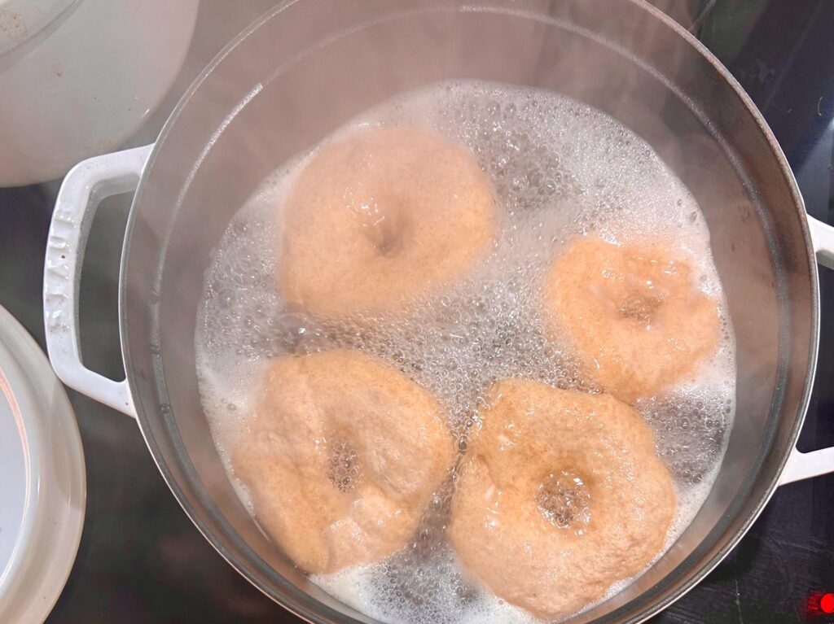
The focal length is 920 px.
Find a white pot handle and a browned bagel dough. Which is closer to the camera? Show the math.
White pot handle: at (71, 262), depth: about 34.3 cm
Browned bagel dough: at (558, 497), depth: about 38.7 cm
Depths: 34.3 < 38.7
Answer: white pot handle
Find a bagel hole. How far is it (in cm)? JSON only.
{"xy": [564, 500], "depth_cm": 38.7}
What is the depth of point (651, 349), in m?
0.39
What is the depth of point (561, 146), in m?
0.43
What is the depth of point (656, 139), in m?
0.42
